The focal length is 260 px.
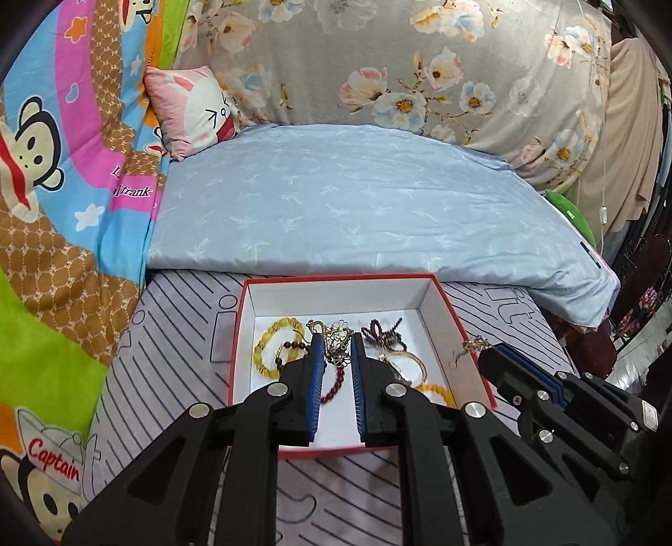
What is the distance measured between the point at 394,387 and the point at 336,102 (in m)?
1.051

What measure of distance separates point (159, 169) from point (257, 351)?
514 millimetres

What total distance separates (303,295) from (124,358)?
25.1 centimetres

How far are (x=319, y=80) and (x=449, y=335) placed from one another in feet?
3.166

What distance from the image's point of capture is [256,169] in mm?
582

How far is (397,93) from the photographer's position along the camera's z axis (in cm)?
81.5

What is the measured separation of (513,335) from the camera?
312 millimetres

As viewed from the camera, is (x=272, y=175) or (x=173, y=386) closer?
(x=173, y=386)

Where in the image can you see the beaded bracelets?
(277, 349)

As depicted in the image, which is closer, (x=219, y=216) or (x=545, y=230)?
(x=219, y=216)

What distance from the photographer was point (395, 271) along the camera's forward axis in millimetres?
360

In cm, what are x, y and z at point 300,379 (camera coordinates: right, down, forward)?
(-1.3, 3.8, 8.6)

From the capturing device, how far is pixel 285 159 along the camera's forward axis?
643 millimetres

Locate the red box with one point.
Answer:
[472, 370]

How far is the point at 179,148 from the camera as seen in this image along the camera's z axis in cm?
61.9

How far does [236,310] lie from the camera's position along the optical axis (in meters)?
0.316

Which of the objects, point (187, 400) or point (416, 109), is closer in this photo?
point (187, 400)

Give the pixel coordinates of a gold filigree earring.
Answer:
[338, 340]

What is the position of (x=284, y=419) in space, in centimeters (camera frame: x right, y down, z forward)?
(-1.6, 4.5, 7.0)

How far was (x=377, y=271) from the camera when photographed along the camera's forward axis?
0.357 meters
